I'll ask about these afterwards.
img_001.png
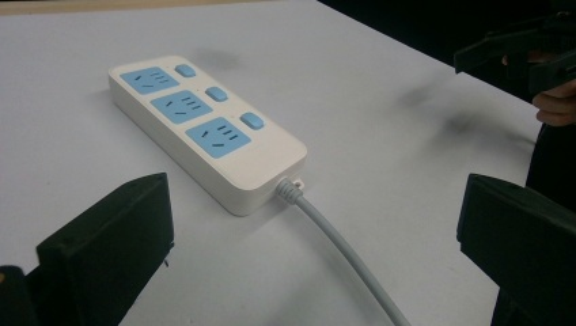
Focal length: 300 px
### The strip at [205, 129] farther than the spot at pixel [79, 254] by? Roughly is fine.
16 centimeters

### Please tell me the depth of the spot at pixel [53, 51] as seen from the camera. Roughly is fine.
28 centimeters

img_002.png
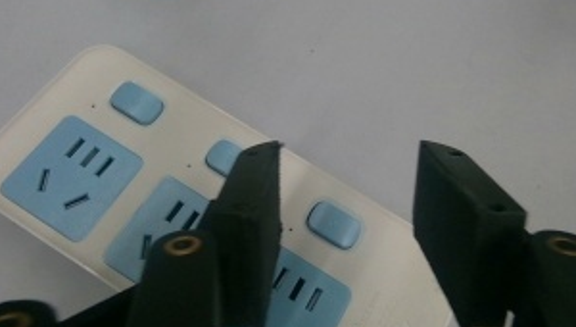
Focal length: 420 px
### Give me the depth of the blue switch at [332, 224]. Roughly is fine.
15 centimeters

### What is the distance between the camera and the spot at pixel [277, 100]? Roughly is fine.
19 centimeters

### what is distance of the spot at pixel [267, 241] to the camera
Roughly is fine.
8 centimeters

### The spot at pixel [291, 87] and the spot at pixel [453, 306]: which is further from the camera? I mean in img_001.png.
The spot at pixel [291, 87]

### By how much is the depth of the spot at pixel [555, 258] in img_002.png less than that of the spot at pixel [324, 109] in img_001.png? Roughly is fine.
26 centimeters

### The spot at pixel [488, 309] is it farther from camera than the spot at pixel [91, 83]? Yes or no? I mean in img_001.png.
No

